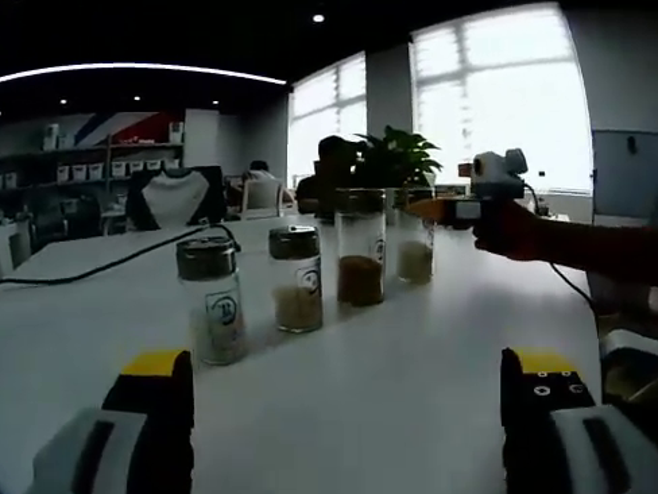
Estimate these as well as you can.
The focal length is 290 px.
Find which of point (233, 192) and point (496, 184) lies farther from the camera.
point (233, 192)
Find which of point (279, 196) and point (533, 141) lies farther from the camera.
point (279, 196)
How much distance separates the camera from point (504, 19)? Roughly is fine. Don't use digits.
one hundred fifty-seven centimetres
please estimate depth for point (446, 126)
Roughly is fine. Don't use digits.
two hundred thirty-four centimetres
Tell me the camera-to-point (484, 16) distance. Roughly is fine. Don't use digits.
one hundred seventy-one centimetres
